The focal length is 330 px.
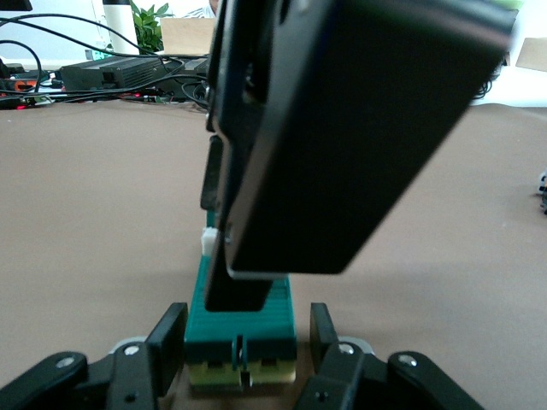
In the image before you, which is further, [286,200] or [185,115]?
[185,115]

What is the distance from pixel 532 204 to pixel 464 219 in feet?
0.24

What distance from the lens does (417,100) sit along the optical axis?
6.1cm

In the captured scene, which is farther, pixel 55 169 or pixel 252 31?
pixel 55 169

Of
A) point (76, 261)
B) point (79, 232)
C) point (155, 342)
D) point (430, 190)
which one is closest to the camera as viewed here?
point (155, 342)

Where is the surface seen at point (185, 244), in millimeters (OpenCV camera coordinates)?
(-61, 25, 226)

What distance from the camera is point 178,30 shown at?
98.2cm

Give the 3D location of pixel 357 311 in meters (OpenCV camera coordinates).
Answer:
(0.043, 0.054, 0.175)

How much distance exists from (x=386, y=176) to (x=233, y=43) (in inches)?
2.06

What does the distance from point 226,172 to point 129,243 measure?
0.520 feet

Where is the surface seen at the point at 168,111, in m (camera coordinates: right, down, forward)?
(-0.177, -0.160, 0.544)

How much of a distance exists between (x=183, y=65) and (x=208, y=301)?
0.63 m

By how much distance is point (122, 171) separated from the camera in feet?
1.09

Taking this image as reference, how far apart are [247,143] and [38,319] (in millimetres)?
155

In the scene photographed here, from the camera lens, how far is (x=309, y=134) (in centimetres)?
6.5

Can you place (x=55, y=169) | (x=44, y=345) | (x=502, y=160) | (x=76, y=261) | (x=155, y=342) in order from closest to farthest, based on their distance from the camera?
(x=155, y=342), (x=44, y=345), (x=76, y=261), (x=55, y=169), (x=502, y=160)

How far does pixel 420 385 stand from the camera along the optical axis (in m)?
0.10

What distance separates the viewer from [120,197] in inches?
11.21

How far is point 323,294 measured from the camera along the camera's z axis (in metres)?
0.19

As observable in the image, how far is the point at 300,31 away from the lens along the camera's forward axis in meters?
0.06

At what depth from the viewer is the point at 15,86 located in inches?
25.39

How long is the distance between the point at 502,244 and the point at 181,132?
379 millimetres

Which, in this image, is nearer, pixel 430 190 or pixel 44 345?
pixel 44 345
